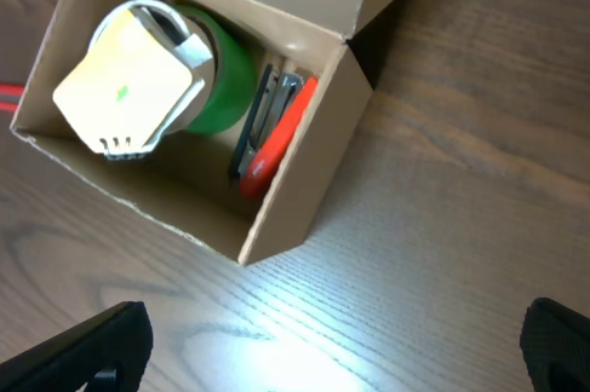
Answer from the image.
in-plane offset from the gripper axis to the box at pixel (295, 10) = Left: 21 mm / up: 70 mm.
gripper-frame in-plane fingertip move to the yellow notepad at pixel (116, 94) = Left: 125 mm / up: 25 mm.
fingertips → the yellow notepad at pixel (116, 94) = 200 mm.
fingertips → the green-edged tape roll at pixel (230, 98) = 230 mm.
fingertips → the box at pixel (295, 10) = 172 mm.
